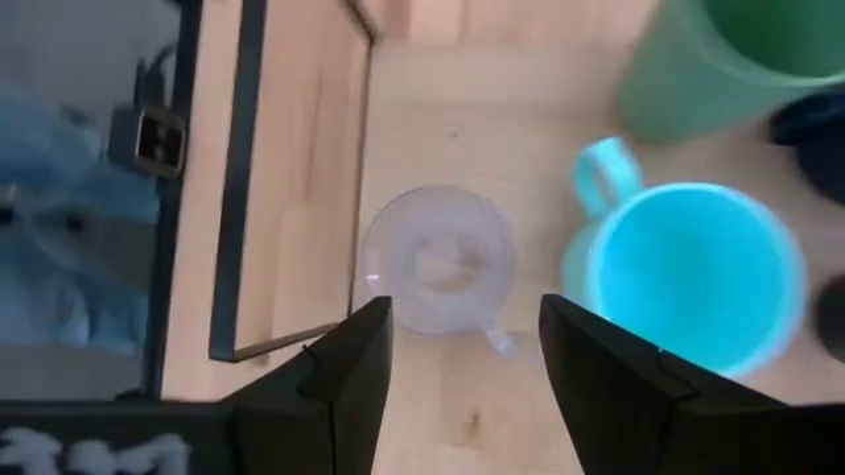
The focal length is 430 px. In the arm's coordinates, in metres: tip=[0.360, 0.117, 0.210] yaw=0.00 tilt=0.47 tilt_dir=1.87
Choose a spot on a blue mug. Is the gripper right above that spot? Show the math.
Blue mug: at (681, 265)
Going straight down, the gripper lands at: (478, 290)
Gap right in the image: about 0.118 m
Gap up in the image: about 0.015 m
Image right, in the arm's axes = (cos(yaw), sin(yaw)) = (cos(0.00), sin(0.00)) = (1.000, 0.000)
Image up, in the arm's axes = (-sin(yaw), cos(yaw)) = (0.000, 1.000)
Move = gap right * image right + gap up * image up = 0.118 * (1.000, 0.000) + 0.015 * (0.000, 1.000) = (0.118, 0.015) m
Goal = tip + move = (0.360, 0.117) + (0.118, 0.015) = (0.478, 0.132) m
Distance to move = sqrt(0.118^2 + 0.015^2) = 0.119 m
Lined up (within 0.02 m)? 0.119 >= 0.02, so no
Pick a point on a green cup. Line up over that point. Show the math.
Green cup: at (732, 57)
Going straight down, the gripper lands at: (478, 290)
Gap right in the image: about 0.097 m
Gap up in the image: about 0.091 m
Image right, in the arm's axes = (cos(yaw), sin(yaw)) = (cos(0.00), sin(0.00)) = (1.000, 0.000)
Image up, in the arm's axes = (-sin(yaw), cos(yaw)) = (0.000, 1.000)
Move = gap right * image right + gap up * image up = 0.097 * (1.000, 0.000) + 0.091 * (0.000, 1.000) = (0.097, 0.091) m
Goal = tip + move = (0.360, 0.117) + (0.097, 0.091) = (0.457, 0.208) m
Distance to move = sqrt(0.097^2 + 0.091^2) = 0.133 m
Already lined up (within 0.02 m)? 0.133 >= 0.02, so no
